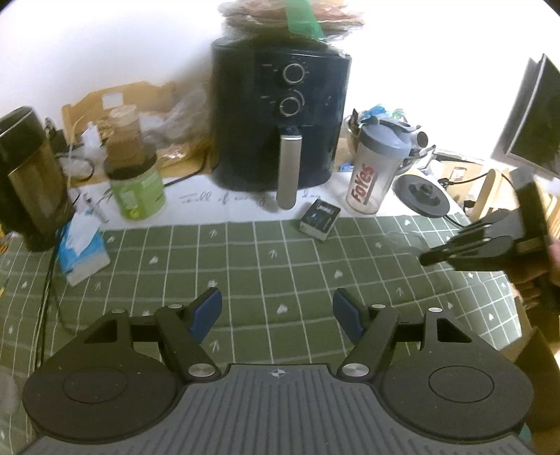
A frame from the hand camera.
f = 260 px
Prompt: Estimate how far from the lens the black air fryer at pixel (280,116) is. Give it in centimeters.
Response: Roughly 36.0 centimeters.

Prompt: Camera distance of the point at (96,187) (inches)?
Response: The depth is 18.2 inches.

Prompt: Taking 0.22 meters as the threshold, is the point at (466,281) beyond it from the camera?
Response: Yes

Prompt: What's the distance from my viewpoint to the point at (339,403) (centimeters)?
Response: The depth is 4.7 centimeters.

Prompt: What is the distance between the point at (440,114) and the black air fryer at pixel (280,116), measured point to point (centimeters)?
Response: That's roughly 73.3 centimeters.

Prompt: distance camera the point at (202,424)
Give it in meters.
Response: Roughly 0.040 meters from the viewpoint.

